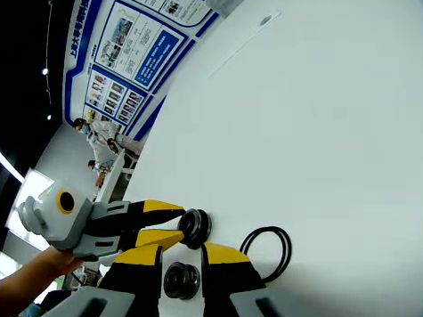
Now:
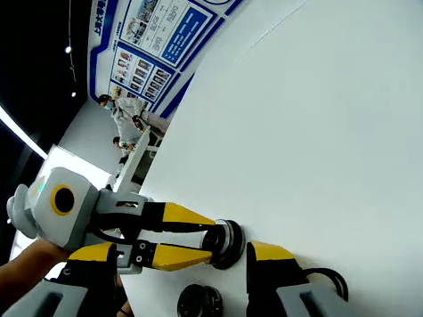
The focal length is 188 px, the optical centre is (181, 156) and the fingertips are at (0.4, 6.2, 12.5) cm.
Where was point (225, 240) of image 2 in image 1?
[195, 225]
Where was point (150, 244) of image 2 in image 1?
[134, 232]
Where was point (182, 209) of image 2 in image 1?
[158, 202]
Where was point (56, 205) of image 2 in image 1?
[61, 204]
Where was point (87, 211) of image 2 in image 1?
[84, 215]
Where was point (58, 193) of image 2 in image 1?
[62, 196]
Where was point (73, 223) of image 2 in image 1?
[73, 221]
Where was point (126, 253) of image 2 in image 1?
[115, 242]
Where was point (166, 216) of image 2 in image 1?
[146, 208]
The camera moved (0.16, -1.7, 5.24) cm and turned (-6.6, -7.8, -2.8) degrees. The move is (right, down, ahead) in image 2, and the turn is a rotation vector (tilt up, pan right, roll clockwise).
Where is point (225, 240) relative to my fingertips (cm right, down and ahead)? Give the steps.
Match in image 1: (195, 225)
Lens distortion: too large to triangulate
Depth ≈ 13.5 cm
Right of the camera ≈ 3.5 cm
Down from the camera ≈ 6.6 cm
Offset = (right, down, depth) − fingertips = (3.5, 6.6, 13.5) − (0.4, 6.2, 12.5) = (3.1, 0.4, 1.0) cm
If I closed now, would that point be between the fingertips? maybe
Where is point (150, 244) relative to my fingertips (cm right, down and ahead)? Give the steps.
Match in image 1: (134, 232)
Lens distortion: large, but it has little effect on this depth
Corrected for the turn = (134, 232) rotated by (6.6, 7.8, 2.8) degrees = (159, 205)
Shift in y = 205 − 244 = -39 px
Pixels from centre = 205 − 156 = 49 px
Depth = (focal length × move down − pixels from centre × move ahead) ÷ shift = (188 × (-1.7) − 49 × 5.24) ÷ (-39) = (-319.6 − 256.76) ÷ (-39) = -576.36 ÷ (-39) = 14.8 cm
Right of the camera ≈ -2.7 cm
Down from the camera ≈ 7.6 cm
Offset = (right, down, depth) − fingertips = (-2.7, 7.6, 14.8) − (0.4, 6.2, 12.5) = (-3.1, 1.4, 2.3) cm
If I closed now, would that point be between the fingertips? no
